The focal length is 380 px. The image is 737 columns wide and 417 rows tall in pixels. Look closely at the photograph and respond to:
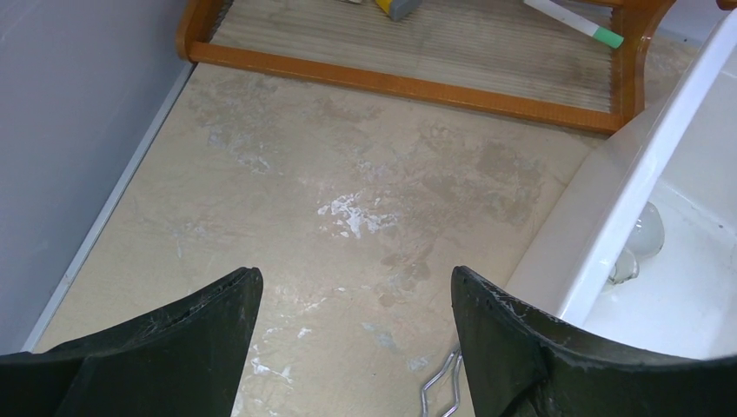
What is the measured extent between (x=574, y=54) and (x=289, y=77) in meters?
0.330

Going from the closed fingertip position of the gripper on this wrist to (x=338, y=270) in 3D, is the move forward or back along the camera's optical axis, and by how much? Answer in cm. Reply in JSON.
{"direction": "forward", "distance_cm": 21.0}

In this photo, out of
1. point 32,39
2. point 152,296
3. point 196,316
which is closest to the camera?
point 196,316

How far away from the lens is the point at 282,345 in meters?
0.338

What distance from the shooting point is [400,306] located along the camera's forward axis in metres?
0.353

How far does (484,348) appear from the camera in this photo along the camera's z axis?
0.347 feet

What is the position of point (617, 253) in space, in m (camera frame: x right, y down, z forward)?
(0.126, 0.021, 0.191)

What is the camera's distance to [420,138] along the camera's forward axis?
0.398 m

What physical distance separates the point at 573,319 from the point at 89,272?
1.311 ft

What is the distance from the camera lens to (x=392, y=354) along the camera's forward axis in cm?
34.1

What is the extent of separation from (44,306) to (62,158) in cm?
14.0

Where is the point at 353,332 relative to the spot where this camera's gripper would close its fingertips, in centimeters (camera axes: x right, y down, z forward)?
(-1.1, 8.6, 19.6)

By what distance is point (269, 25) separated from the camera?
42.5 centimetres

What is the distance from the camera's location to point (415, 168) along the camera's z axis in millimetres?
389

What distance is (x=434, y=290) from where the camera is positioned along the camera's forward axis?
1.175 ft

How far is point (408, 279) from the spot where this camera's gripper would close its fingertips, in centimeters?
21.9

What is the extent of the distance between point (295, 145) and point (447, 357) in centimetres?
25.6

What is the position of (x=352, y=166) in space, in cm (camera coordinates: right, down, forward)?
(-2.2, -4.7, 38.6)

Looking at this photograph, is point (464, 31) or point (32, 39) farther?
point (464, 31)

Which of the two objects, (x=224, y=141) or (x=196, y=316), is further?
(x=224, y=141)

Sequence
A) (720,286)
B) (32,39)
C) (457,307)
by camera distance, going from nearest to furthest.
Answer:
(457,307) < (32,39) < (720,286)

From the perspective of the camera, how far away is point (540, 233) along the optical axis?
0.366 metres

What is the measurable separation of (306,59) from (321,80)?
0.120ft

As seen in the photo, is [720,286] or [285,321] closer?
[285,321]

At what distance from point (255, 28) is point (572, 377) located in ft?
1.522

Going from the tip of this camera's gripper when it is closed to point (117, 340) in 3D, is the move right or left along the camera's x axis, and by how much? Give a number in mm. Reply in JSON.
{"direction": "left", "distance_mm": 45}

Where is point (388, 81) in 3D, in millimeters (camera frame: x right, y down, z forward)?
(16, -140, 399)
